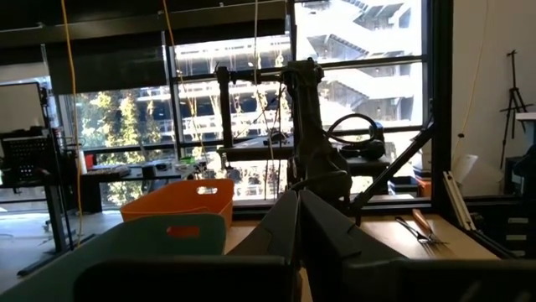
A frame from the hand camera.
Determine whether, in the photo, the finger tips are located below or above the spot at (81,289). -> above
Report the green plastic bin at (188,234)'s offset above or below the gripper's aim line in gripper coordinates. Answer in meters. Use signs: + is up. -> -0.240
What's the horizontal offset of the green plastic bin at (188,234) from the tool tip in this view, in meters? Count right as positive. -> -0.155
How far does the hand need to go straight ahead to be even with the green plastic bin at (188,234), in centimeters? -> 30.2
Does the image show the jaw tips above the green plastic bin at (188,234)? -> yes
